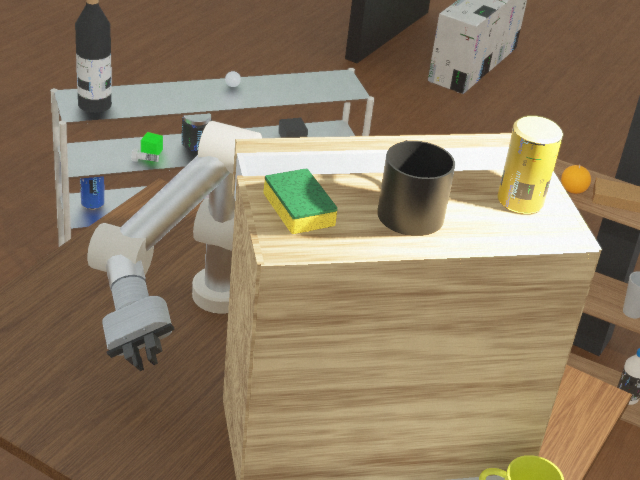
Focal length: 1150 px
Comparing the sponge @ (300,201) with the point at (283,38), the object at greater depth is the point at (283,38).
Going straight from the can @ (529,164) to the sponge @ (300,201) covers 0.31 metres.
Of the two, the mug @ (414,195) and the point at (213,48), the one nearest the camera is the mug @ (414,195).
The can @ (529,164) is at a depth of 1.53 metres.
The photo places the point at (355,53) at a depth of 4.79 metres.
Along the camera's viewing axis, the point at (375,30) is 4.83 metres out.
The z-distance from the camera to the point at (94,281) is 2.06 metres.
